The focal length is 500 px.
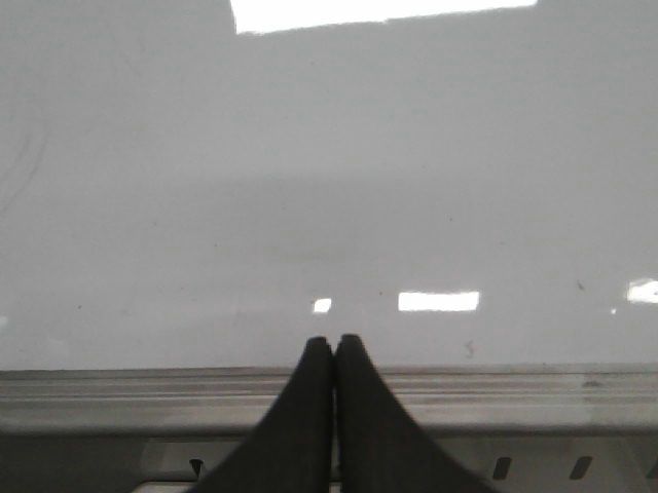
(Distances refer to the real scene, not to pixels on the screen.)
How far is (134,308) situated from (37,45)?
96 mm

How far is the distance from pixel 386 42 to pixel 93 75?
10.0cm

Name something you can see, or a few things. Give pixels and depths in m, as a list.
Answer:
- whiteboard [309,185]: 0.169 m

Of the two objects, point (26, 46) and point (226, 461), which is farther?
point (26, 46)

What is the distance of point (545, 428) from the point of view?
0.516ft

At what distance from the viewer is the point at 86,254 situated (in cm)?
16.9

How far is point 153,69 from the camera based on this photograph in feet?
0.57

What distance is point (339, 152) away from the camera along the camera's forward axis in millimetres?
169

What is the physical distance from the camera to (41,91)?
17.3cm

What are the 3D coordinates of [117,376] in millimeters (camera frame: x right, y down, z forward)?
(-69, 45, 163)

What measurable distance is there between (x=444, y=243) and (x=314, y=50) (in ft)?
0.26

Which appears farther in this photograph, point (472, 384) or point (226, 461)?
point (472, 384)

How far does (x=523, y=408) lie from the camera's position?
6.25 inches

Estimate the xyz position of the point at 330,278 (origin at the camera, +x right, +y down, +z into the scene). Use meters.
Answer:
(-0.001, 0.014, 0.166)

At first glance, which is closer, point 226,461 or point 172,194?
point 226,461

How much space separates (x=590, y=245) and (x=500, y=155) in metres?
0.04

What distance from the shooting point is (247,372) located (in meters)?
0.16

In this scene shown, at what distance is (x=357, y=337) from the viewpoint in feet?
0.36
